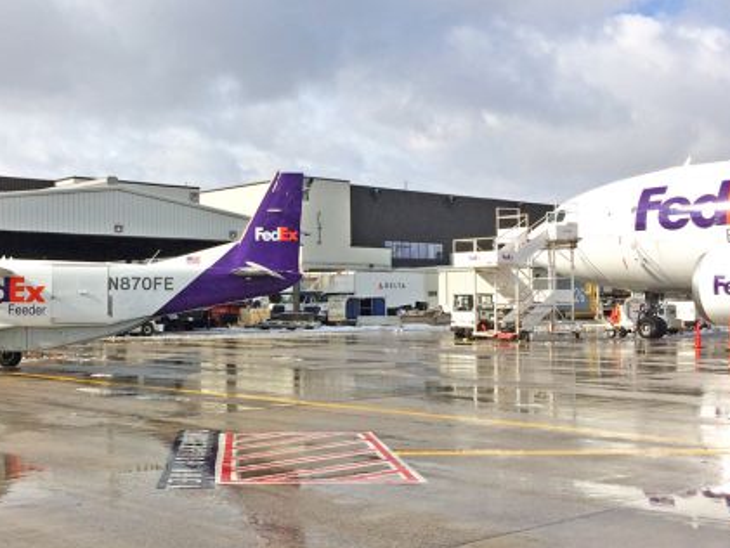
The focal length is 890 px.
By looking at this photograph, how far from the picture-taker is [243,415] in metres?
13.8

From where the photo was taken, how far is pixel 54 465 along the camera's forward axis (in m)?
9.53

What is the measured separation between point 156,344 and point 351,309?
24621 millimetres

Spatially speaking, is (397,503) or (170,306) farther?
(170,306)

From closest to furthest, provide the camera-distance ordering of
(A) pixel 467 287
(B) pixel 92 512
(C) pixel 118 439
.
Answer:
(B) pixel 92 512
(C) pixel 118 439
(A) pixel 467 287

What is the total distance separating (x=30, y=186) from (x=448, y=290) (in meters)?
38.8

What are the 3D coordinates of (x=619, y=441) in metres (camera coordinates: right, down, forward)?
(3.12, 2.05, 11.31)

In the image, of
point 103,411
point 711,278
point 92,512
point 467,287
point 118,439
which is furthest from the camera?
point 467,287

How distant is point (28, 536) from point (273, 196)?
18.3 meters

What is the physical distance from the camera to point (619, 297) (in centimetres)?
5218

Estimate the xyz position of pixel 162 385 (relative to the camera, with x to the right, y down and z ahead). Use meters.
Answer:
(-4.19, 2.31, 18.27)

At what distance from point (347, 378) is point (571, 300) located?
17.7 metres

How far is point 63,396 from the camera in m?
16.5

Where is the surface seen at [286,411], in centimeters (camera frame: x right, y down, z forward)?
(-124, 218, 1416)

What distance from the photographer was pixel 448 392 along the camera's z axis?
16915 millimetres

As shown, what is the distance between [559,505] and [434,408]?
22.2 ft

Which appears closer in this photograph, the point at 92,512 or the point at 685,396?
the point at 92,512

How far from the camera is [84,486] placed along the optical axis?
8.50m

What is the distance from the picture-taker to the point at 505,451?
10.6 meters

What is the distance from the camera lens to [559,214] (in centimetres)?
3200

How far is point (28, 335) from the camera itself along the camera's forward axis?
22.1 metres

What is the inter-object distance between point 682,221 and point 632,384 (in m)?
10.5

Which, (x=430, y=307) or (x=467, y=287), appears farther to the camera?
(x=430, y=307)
